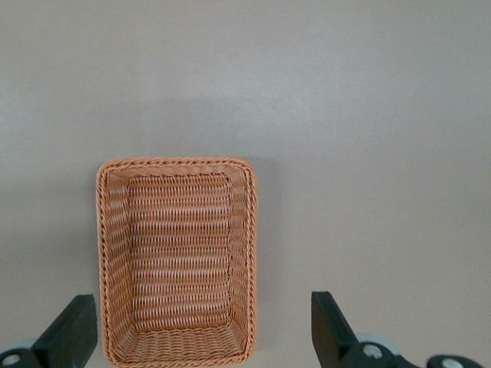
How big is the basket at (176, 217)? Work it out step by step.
Actual size ≈ 34.1 cm
Opposite edges: (176, 158), (176, 367)
Size in the image = 367 − 158 = 209 px
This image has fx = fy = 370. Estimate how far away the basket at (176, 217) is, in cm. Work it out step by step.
Depth = focal length × actual size / size in the image = 370 × 34.1 / 209 = 60.4 cm
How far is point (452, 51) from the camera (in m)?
0.62
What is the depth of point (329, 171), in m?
0.63
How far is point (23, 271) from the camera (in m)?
0.62
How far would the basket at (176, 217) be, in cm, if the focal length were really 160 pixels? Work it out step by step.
Depth = focal length × actual size / size in the image = 160 × 34.1 / 209 = 26.1 cm
